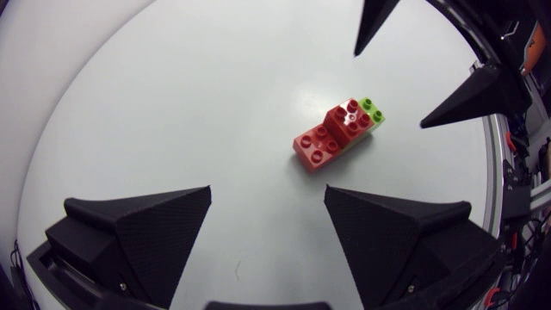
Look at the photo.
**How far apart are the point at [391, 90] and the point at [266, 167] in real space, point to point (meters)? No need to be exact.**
0.19 m.

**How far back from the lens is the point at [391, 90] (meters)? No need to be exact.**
0.22 m.

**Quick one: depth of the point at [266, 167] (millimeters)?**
185 mm.

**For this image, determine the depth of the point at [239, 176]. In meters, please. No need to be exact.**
0.18 m.

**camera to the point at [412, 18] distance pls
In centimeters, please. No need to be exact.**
32 cm.

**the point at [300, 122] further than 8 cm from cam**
Yes.

